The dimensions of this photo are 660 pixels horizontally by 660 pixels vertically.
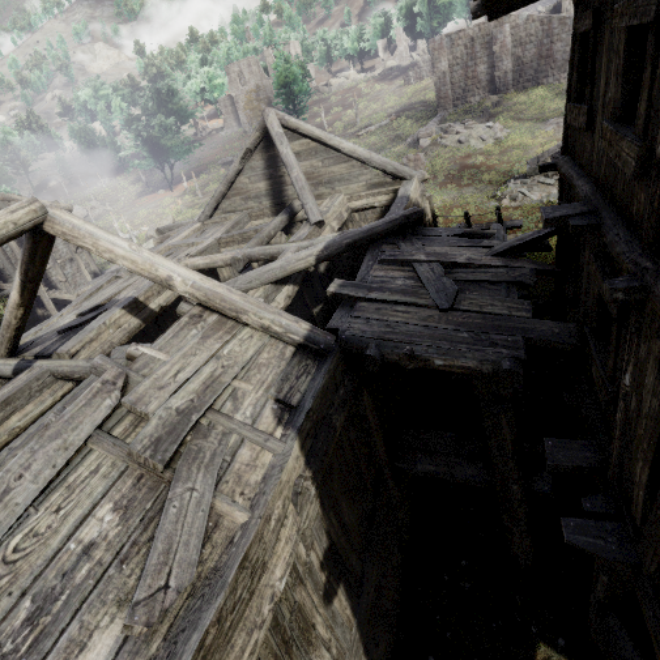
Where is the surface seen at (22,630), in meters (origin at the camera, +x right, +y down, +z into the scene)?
(-2.41, 2.34, 3.25)

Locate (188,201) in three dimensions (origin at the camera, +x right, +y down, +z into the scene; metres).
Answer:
(-17.18, -15.59, 48.74)

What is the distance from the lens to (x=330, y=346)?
20.5ft

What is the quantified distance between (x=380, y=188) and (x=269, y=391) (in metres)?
10.4

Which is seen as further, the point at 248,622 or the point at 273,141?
the point at 273,141

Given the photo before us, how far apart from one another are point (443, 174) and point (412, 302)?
897 inches

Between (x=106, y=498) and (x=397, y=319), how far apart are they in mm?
4698

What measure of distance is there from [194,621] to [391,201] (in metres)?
13.0

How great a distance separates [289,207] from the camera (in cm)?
1441

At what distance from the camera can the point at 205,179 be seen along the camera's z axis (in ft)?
188

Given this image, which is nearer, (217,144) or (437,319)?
(437,319)

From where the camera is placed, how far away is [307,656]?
4.90 meters

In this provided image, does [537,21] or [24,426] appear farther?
[537,21]

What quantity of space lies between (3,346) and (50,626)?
7932 mm

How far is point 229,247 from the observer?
45.8 feet

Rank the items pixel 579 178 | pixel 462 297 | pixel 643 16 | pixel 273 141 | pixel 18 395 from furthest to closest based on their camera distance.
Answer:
pixel 273 141 > pixel 18 395 > pixel 462 297 > pixel 579 178 > pixel 643 16

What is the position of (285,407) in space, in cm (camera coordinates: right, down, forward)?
(-60, 99, 551)

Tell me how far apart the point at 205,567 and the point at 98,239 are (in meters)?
5.01

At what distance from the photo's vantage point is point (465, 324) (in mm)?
6636

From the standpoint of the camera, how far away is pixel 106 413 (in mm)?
4597

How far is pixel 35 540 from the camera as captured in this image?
3671 millimetres

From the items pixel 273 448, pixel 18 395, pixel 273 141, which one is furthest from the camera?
pixel 273 141

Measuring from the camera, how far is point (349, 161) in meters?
13.7
